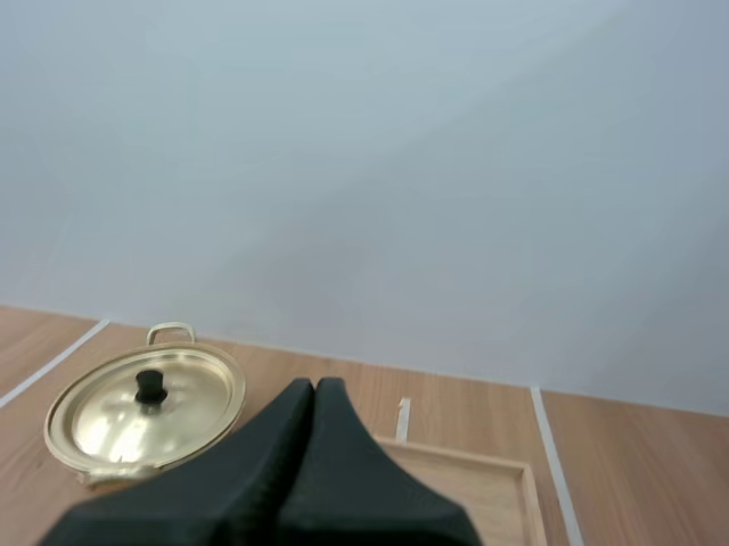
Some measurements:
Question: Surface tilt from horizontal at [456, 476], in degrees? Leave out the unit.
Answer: 2

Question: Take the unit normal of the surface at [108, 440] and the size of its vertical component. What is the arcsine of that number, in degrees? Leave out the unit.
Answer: 82

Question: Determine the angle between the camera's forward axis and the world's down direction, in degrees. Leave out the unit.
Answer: 64

